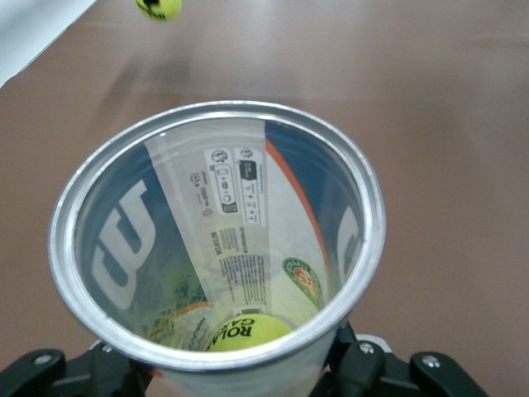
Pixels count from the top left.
[INFO] the can left-right offset from the fingertips: 0.01 meters to the left
[INFO] up-down alignment to the can, tool frame: 0.06 meters up
[INFO] Cam-frame end effector up/down to face the yellow tennis ball at (246,331): Down
[INFO] TCP to the yellow tennis ball at (246,331) along tool axis: 0.02 meters
